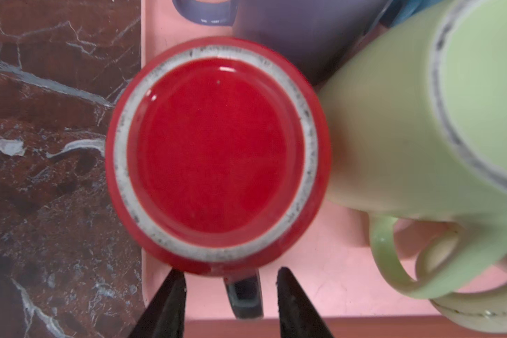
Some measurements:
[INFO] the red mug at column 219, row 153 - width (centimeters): 8
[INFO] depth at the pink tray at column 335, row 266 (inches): 6
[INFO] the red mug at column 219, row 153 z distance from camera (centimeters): 8
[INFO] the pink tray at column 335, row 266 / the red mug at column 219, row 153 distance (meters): 0.12
